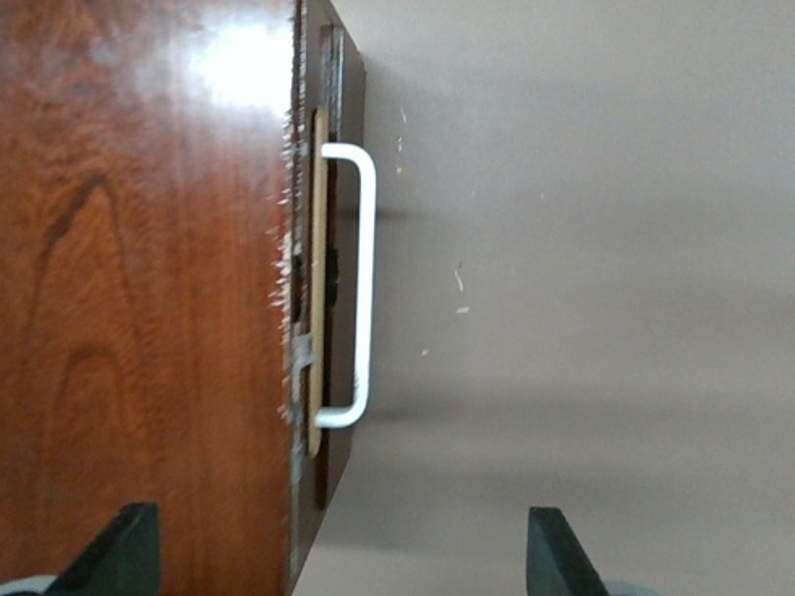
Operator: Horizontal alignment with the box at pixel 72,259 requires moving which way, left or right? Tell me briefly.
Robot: Looks like left.
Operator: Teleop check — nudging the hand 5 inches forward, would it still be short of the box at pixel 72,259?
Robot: Yep
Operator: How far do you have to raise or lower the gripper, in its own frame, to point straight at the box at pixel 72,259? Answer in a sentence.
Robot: Go 2.4 inches up.
